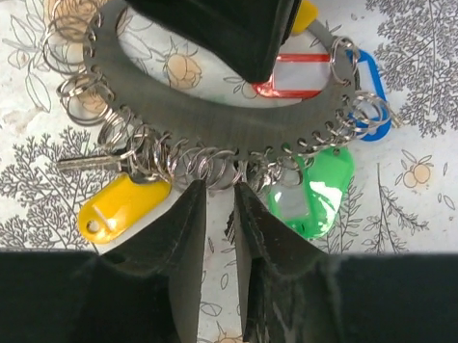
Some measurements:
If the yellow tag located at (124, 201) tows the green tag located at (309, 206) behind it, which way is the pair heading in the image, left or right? left
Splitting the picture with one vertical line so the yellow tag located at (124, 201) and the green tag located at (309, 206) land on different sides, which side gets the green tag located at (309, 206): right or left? right
